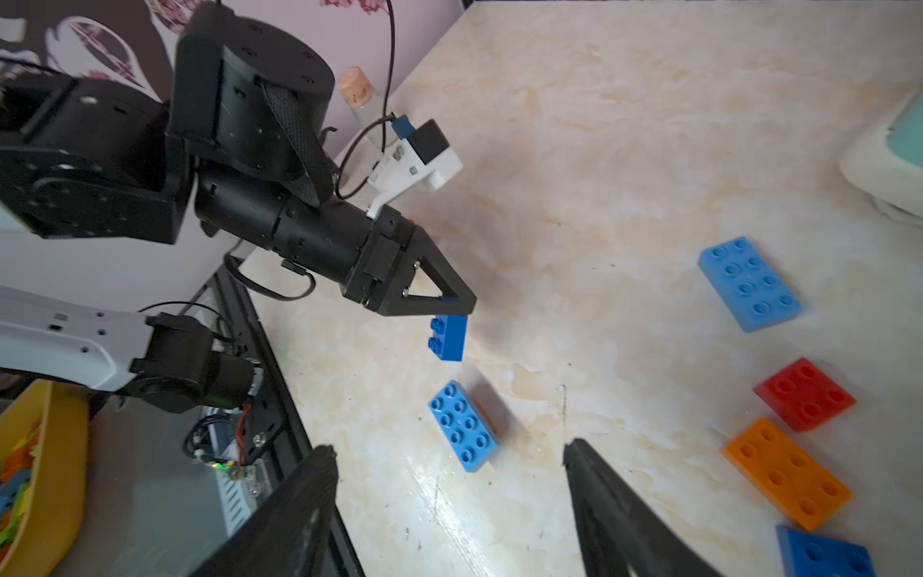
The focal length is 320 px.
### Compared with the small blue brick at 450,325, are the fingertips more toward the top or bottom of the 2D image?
The fingertips are closer to the bottom edge than the small blue brick at 450,325.

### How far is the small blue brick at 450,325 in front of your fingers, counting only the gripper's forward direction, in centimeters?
The forward offset of the small blue brick at 450,325 from the gripper's fingertips along the tool axis is 17.1 cm.

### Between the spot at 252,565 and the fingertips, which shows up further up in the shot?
The fingertips are further up in the shot.

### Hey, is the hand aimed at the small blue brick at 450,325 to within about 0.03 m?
nope

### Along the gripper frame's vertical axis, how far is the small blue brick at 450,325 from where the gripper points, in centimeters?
The up/down offset of the small blue brick at 450,325 from the tool axis, in the gripper frame, is 6.9 cm down.

